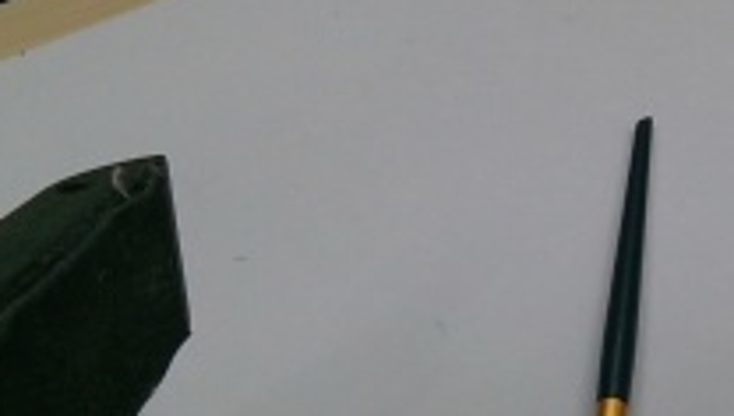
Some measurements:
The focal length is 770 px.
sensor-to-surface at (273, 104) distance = 11.2 in.
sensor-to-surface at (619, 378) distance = 6.8 in.
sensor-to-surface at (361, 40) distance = 12.1 in.
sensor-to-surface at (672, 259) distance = 7.9 in.
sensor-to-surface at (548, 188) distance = 9.0 in.
